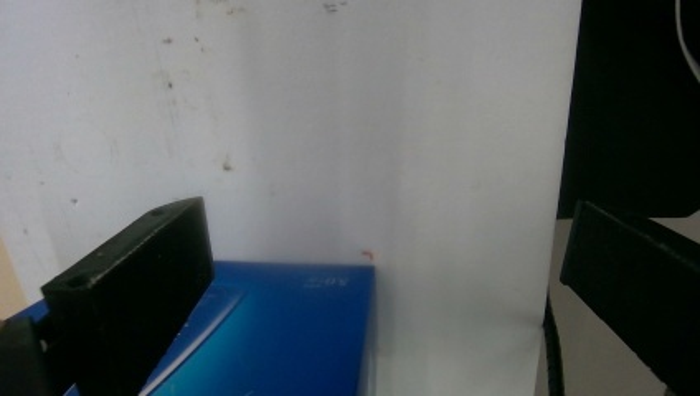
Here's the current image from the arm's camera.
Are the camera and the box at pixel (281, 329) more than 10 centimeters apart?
Yes
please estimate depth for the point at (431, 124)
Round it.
The point at (431, 124) has a depth from the camera of 26 centimeters.
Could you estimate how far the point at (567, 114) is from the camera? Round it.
The estimated depth of the point at (567, 114) from the camera is 25 centimeters.
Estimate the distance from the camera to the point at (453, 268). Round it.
The estimated depth of the point at (453, 268) from the camera is 30 centimeters.
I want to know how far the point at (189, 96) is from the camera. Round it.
The z-distance from the camera to the point at (189, 96) is 28 centimeters.
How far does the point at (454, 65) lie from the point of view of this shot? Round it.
The z-distance from the camera to the point at (454, 65) is 25 centimeters.
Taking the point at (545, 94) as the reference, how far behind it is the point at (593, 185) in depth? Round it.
Depth-wise, the point at (593, 185) exceeds the point at (545, 94) by 10 centimeters.
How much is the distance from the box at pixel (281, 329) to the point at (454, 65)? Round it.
Measured point to point, the box at pixel (281, 329) and the point at (454, 65) are 21 centimeters apart.
